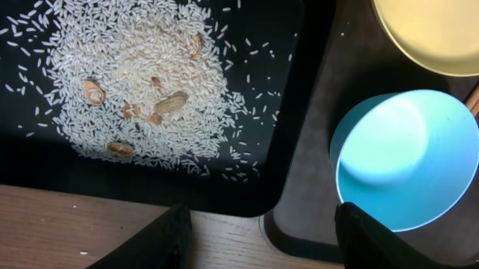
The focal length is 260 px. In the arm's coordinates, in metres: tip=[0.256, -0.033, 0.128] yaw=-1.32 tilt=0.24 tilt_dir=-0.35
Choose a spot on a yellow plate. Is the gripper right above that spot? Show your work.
Yellow plate: at (449, 16)
Going straight down, the gripper lands at: (238, 122)
Offset right in the image ≈ 0.178 m
Offset up in the image ≈ 0.091 m
Image right, in the arm's axes = (cos(yaw), sin(yaw)) = (cos(-1.32), sin(-1.32)) = (0.248, -0.969)
Image up, in the arm's axes = (-sin(yaw), cos(yaw)) = (0.969, 0.248)
Move = offset right * image right + offset up * image up = 0.178 * (0.248, -0.969) + 0.091 * (0.969, 0.248) = (0.132, -0.150) m
Target = tip + move = (0.256, -0.033) + (0.132, -0.150) = (0.388, -0.183) m
Distance to move = sqrt(0.132^2 + (-0.150)^2) = 0.200 m
Lined up (within 0.02 m)? 0.200 >= 0.02, so no
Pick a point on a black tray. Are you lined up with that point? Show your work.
Black tray: at (288, 2)
Going straight down, the gripper lands at: (238, 122)
Offset right in the image ≈ 0.040 m
Offset up in the image ≈ 0.096 m
Image right, in the arm's axes = (cos(yaw), sin(yaw)) = (cos(-1.32), sin(-1.32)) = (0.248, -0.969)
Image up, in the arm's axes = (-sin(yaw), cos(yaw)) = (0.969, 0.248)
Move = offset right * image right + offset up * image up = 0.040 * (0.248, -0.969) + 0.096 * (0.969, 0.248) = (0.103, -0.015) m
Target = tip + move = (0.256, -0.033) + (0.103, -0.015) = (0.359, -0.048) m
Distance to move = sqrt(0.103^2 + (-0.015)^2) = 0.104 m
Lined up (within 0.02 m)? 0.104 >= 0.02, so no
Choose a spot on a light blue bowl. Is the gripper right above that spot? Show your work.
Light blue bowl: at (406, 147)
Going straight down, the gripper lands at: (238, 122)
Offset right in the image ≈ 0.158 m
Offset up in the image ≈ -0.026 m
Image right, in the arm's axes = (cos(yaw), sin(yaw)) = (cos(-1.32), sin(-1.32)) = (0.248, -0.969)
Image up, in the arm's axes = (-sin(yaw), cos(yaw)) = (0.969, 0.248)
Move = offset right * image right + offset up * image up = 0.158 * (0.248, -0.969) + (-0.026) * (0.969, 0.248) = (0.014, -0.160) m
Target = tip + move = (0.256, -0.033) + (0.014, -0.160) = (0.270, -0.193) m
Distance to move = sqrt(0.014^2 + (-0.160)^2) = 0.161 m
Lined up (within 0.02 m)? 0.161 >= 0.02, so no
